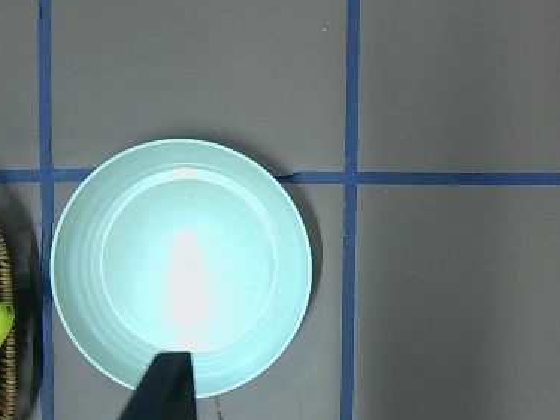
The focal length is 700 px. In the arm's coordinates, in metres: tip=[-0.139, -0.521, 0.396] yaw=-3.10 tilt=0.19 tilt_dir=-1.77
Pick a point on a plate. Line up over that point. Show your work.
Plate: pixel (182, 247)
Spot straight below the gripper: (358, 233)
Offset right in the picture ≈ -0.135 m
Offset up in the picture ≈ -0.008 m
Picture right, in the arm's axes = (cos(yaw), sin(yaw)) = (cos(-3.10), sin(-3.10)) = (-0.999, -0.042)
Picture up, in the arm's axes = (-sin(yaw), cos(yaw)) = (0.042, -0.999)
Move = offset right · picture right + offset up · picture up = -0.135 · (-0.999, -0.042) + (-0.008) · (0.042, -0.999) = (0.135, 0.014) m
Target = tip + move = (-0.139, -0.521) + (0.135, 0.014) = (-0.004, -0.507) m
Distance to move = √(0.135² + 0.014²) = 0.136 m
Lined up before moving (within 0.02 m)? 0.136 ≥ 0.02, so no
